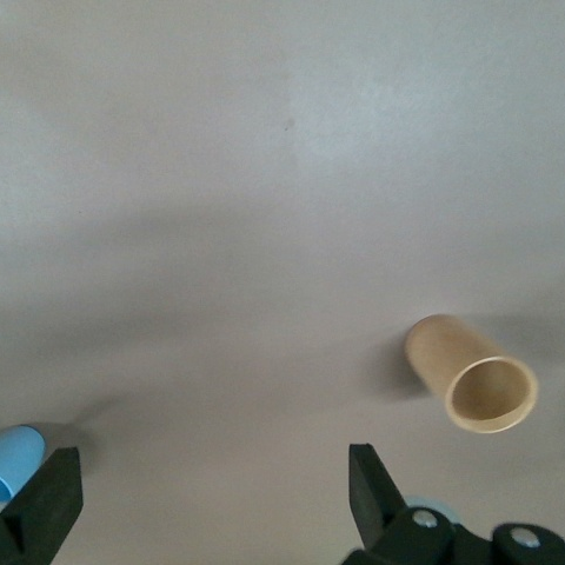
If you stood beside the camera facing the same way as the lens, which side is the tan cup at (487,389) on, left or right? -> right
Which side, right or left, should the arm veer to avoid clipping the blue cup at (10,459)? -> right
Which side of the tan cup at (487,389), right or left as the camera sees it, would you poke so that it slides farther from the blue cup at (10,459)? -> left
